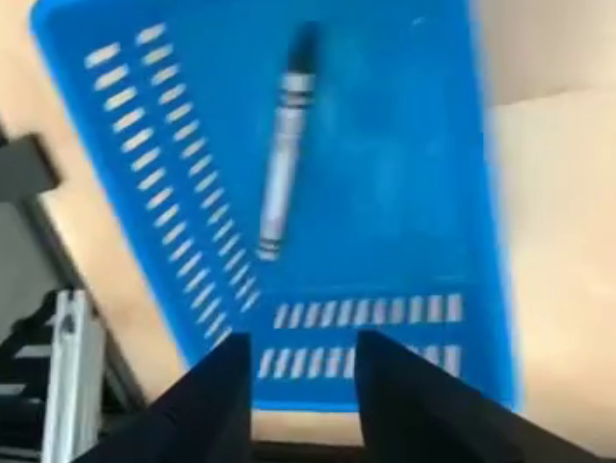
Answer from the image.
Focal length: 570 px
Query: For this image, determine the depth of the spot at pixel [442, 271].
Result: around 0.220 meters
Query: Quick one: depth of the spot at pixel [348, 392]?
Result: around 0.190 meters
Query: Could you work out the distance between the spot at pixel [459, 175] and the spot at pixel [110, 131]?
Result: around 0.116 meters
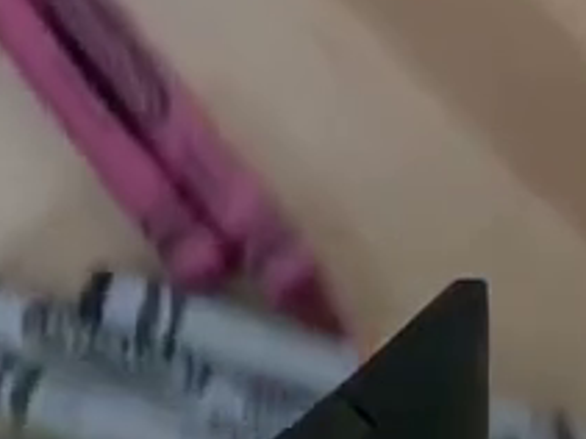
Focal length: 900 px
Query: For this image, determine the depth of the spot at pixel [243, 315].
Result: around 0.140 meters
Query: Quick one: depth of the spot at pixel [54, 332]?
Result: around 0.143 meters
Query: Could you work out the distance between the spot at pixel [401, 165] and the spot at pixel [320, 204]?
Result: around 0.014 meters
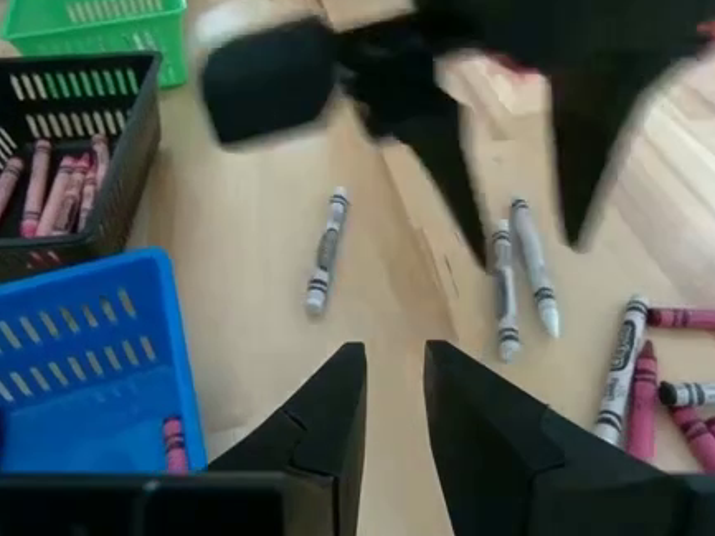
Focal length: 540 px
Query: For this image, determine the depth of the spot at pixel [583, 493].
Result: around 0.049 meters
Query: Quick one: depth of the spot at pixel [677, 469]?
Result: around 0.197 meters
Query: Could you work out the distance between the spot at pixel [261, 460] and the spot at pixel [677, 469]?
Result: around 0.194 meters
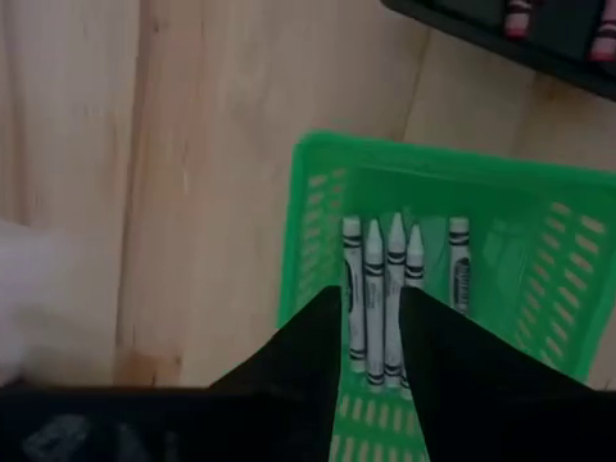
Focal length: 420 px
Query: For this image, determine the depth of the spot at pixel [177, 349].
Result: around 0.253 meters
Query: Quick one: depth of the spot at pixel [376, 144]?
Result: around 0.138 meters
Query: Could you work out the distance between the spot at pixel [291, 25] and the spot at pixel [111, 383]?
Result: around 0.241 meters
